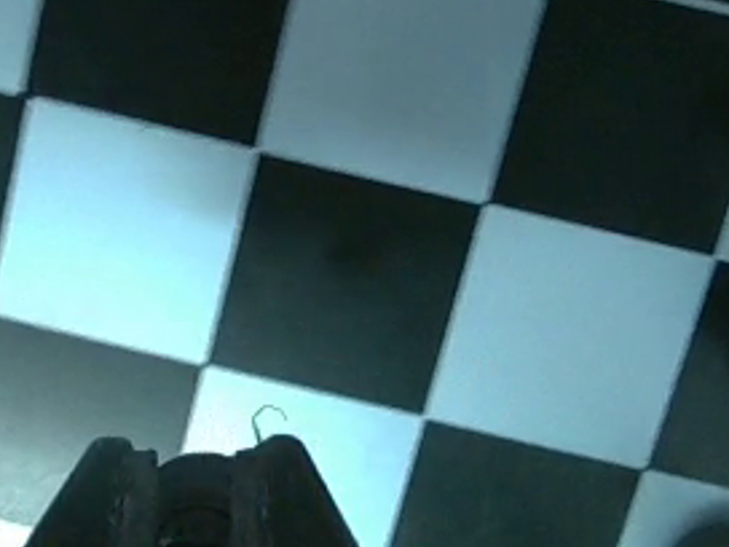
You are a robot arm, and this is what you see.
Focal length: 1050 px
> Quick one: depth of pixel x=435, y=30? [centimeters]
13.8
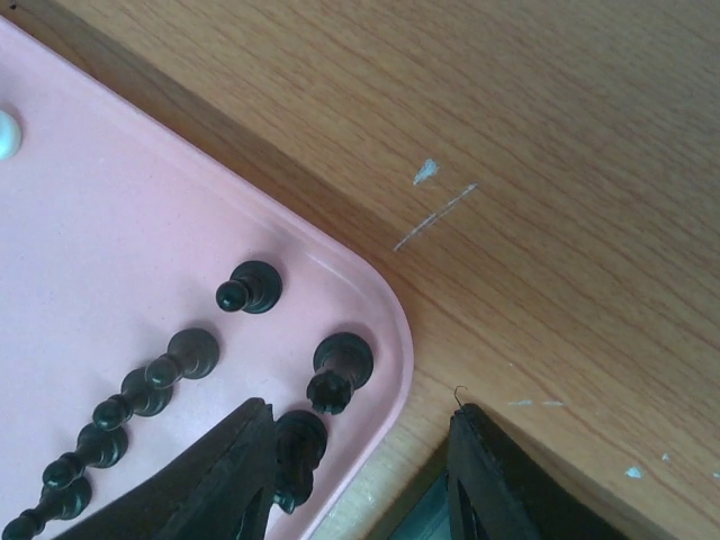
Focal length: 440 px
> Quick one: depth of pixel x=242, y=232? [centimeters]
13.1
